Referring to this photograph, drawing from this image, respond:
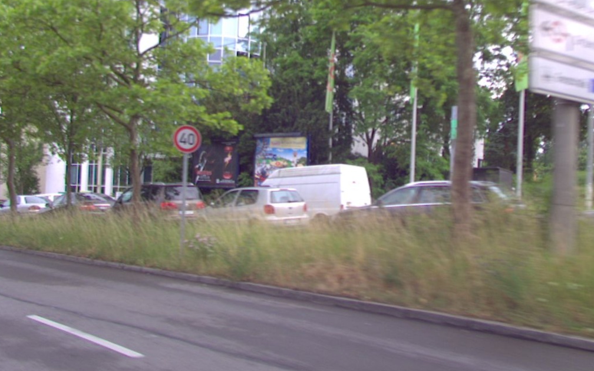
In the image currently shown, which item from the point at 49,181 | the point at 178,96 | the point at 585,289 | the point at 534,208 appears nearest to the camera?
the point at 585,289

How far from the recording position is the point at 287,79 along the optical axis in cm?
3079

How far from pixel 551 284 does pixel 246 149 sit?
24.8m

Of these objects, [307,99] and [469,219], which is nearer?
[469,219]

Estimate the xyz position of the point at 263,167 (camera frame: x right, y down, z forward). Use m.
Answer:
(-1.68, -0.91, 30.51)

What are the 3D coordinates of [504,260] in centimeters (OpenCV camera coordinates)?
(261, 92, 727)

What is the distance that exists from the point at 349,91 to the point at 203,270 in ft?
72.3

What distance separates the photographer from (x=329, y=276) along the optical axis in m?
9.46

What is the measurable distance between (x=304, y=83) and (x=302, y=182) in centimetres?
913

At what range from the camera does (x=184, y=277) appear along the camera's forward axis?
12.3 metres

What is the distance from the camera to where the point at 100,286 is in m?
11.5

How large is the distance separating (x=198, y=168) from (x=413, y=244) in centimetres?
2591

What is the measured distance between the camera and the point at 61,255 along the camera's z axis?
55.1 feet

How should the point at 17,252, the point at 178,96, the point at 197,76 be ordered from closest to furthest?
1. the point at 178,96
2. the point at 197,76
3. the point at 17,252

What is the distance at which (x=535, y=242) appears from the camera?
8.61 meters

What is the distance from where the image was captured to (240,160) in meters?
32.1

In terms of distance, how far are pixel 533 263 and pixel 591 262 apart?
2.34 ft

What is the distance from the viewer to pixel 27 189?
175ft

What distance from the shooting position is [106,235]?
1628 cm

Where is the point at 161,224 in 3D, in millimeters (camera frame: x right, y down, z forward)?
(-3476, 964, 15341)

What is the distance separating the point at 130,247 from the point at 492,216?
858 cm

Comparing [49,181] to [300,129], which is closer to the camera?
[300,129]

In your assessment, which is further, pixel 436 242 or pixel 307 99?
pixel 307 99
